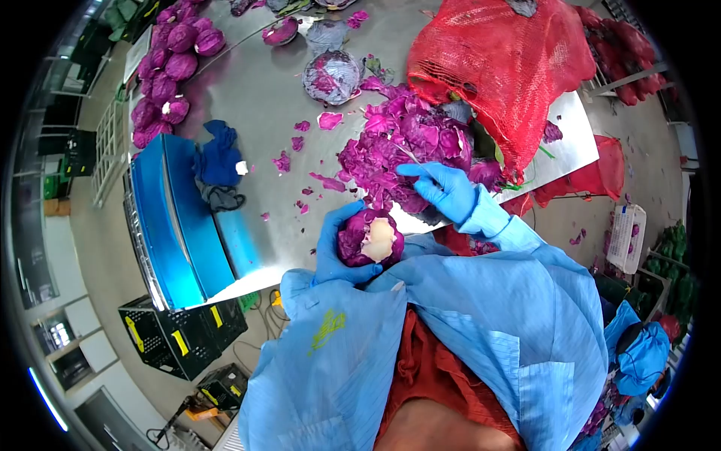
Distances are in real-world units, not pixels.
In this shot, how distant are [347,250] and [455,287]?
15.6 centimetres

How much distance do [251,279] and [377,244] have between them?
47.5cm

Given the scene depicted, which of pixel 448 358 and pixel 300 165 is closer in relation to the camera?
pixel 448 358

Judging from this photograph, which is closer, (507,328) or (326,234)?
(507,328)

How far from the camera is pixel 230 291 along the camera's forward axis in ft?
2.064

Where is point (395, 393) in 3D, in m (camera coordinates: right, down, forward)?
(0.036, 0.139, 0.155)

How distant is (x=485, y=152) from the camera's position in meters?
0.461

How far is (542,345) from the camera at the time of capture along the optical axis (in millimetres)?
139

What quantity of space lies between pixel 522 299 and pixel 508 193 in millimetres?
409

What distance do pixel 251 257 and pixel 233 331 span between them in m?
0.729

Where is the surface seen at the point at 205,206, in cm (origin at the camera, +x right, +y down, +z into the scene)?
(-43.4, -6.1, 57.8)

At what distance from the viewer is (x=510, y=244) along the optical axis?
0.301m

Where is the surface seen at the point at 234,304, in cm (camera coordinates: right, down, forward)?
(-66.7, 43.9, 113.5)

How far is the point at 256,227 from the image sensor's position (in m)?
0.604

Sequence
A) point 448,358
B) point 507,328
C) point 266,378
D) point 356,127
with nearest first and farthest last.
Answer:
point 448,358 → point 507,328 → point 266,378 → point 356,127

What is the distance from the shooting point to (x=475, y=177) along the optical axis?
481 millimetres

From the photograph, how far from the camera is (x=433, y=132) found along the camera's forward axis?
44.2 cm

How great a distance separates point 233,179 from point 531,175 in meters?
0.824

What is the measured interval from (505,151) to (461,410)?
0.495 meters

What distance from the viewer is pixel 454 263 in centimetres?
27.7

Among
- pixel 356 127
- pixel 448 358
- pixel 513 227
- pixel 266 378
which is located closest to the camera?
pixel 448 358

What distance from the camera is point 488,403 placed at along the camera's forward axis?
0.392 feet
